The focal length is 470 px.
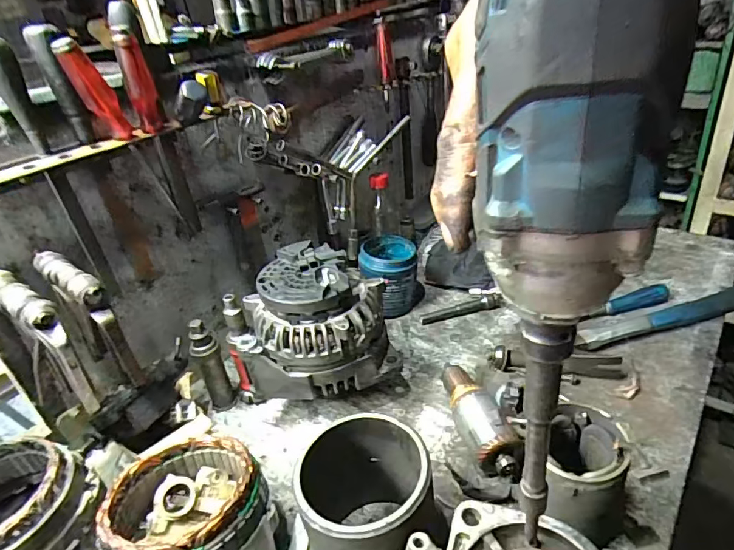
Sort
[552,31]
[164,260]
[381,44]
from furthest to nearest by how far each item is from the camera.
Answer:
1. [381,44]
2. [164,260]
3. [552,31]

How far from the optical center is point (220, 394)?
24.77 inches

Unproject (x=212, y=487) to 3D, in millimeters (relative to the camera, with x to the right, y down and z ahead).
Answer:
(-149, 206, 466)

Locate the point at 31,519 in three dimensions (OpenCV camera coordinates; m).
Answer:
(-0.277, 0.203, 0.406)

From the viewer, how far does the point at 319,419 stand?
598 mm

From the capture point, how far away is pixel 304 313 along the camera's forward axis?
510 millimetres

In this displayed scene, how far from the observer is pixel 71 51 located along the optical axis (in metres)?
0.427

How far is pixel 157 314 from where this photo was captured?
61.1 cm

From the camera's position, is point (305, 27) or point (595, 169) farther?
point (305, 27)

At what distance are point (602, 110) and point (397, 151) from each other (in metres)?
0.781

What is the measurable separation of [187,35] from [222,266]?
28.5 centimetres

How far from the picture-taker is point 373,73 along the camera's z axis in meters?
0.778

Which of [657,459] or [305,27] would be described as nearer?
[657,459]

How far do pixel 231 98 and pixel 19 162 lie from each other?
0.244m

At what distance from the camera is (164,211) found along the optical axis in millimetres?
580

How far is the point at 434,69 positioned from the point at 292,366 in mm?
627

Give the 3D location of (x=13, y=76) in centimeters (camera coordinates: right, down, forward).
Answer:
(-30.1, -17.0, 42.1)

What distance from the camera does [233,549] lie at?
38.8cm

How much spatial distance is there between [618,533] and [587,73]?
46.5cm

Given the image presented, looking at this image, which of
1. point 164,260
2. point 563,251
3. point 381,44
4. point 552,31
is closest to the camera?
point 552,31

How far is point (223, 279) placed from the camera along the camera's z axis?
671 millimetres

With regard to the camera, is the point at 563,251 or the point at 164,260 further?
the point at 164,260
